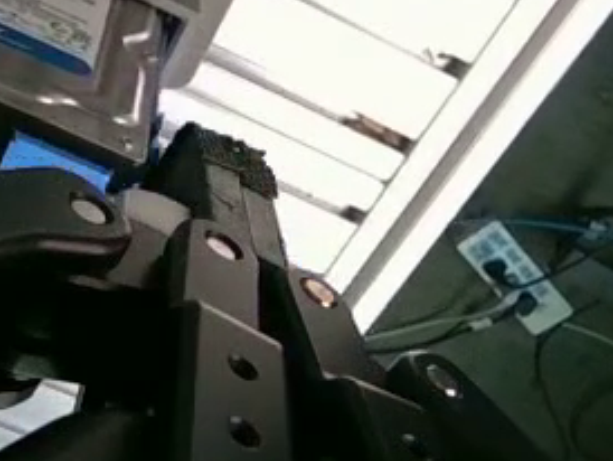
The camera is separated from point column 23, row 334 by 4.0 inches.
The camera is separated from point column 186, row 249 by 4.5 inches.
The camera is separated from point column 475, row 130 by 15.9 inches.
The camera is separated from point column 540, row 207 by 55.6 inches.
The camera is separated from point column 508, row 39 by 15.0 inches.
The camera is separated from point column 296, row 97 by 15.2 inches.
